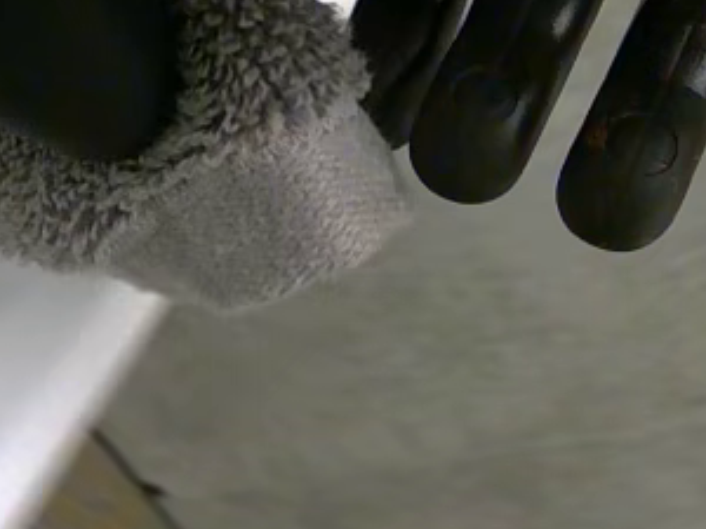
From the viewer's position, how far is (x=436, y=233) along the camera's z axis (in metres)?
0.811

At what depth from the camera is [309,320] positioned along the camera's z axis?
3.023 ft

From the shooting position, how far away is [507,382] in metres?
0.896

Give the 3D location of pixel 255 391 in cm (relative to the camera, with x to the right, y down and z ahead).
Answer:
(-10.6, 13.7, 101.4)

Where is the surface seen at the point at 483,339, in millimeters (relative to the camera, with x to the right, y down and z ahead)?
(121, 69, 870)

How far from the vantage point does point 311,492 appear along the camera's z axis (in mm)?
1097

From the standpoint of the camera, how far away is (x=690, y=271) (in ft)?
2.500

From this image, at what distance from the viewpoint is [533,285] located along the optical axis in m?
0.815

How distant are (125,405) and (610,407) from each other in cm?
55.7

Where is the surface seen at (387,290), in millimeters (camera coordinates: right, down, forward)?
(31, 23, 867)

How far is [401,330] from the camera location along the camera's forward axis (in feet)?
2.933

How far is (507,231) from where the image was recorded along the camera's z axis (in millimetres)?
788

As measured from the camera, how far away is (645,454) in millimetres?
902
